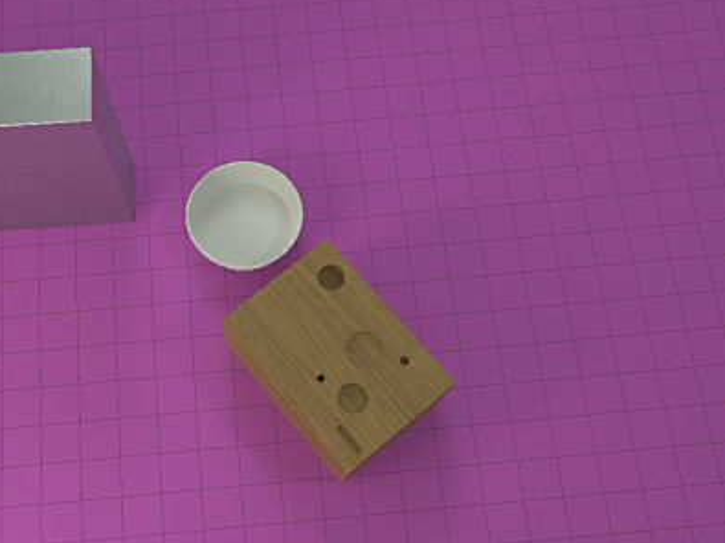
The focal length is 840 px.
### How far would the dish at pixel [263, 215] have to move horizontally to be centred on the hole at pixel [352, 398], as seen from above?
208 mm

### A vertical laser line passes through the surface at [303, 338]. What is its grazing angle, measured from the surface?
90°

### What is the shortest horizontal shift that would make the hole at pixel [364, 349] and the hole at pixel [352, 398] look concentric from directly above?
42 mm

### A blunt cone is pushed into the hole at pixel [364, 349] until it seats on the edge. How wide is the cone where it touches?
32 mm

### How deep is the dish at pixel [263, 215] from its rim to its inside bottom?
27 mm

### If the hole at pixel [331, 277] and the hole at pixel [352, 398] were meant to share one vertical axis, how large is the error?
107 mm

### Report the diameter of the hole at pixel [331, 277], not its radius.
24 mm

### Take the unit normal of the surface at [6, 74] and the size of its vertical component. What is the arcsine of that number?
90°

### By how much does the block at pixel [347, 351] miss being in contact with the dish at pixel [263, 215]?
27 mm

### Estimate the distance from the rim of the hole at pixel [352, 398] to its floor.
6 mm

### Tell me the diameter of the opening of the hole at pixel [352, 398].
26 mm

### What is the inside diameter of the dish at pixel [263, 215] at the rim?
106 mm

